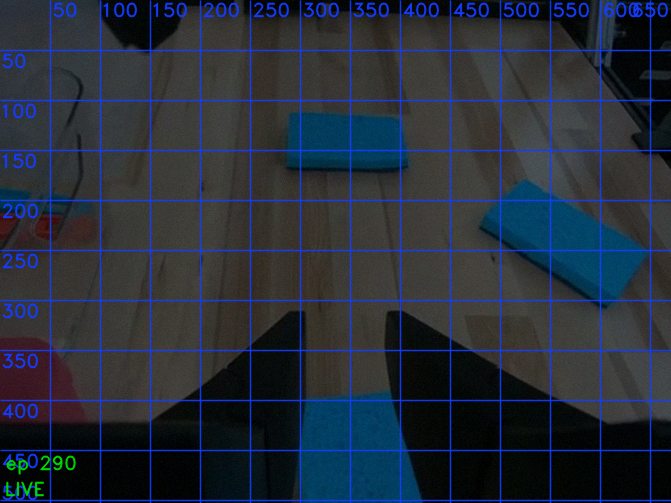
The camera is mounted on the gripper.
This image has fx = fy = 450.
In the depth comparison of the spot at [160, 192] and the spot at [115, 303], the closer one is the spot at [115, 303].
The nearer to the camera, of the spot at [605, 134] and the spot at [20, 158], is the spot at [20, 158].
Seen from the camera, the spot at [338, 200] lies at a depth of 35.7 cm.
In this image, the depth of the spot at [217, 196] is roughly 34.8 cm.
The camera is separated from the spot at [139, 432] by 3.4 cm.
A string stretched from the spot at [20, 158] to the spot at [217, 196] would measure 15.0 cm.
